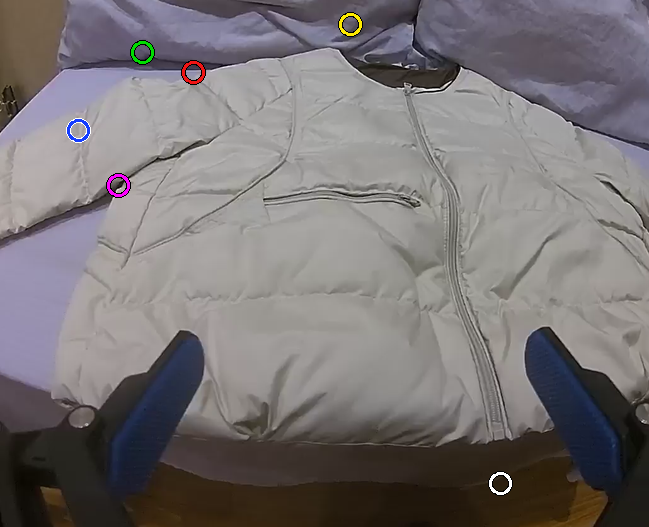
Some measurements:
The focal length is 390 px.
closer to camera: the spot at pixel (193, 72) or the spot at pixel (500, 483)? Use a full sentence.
Comparing how far the spot at pixel (193, 72) and the spot at pixel (500, 483) are from the camera, the nearer is the spot at pixel (193, 72).
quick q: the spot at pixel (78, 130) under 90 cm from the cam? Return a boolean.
True
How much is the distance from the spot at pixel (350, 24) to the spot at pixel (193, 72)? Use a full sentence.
Going straight from the spot at pixel (350, 24) to the spot at pixel (193, 72) covers 25.4 cm.
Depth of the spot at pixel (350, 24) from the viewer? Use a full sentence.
The distance from the camera to the spot at pixel (350, 24) comes out to 51.5 cm.
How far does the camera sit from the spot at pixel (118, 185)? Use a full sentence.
In camera coordinates, the spot at pixel (118, 185) has a depth of 34.8 cm.
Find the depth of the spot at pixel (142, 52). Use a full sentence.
The camera sees the spot at pixel (142, 52) at a depth of 51.8 cm.
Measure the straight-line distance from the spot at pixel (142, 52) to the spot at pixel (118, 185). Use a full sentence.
The spot at pixel (142, 52) and the spot at pixel (118, 185) sit about 32.7 cm from each other.
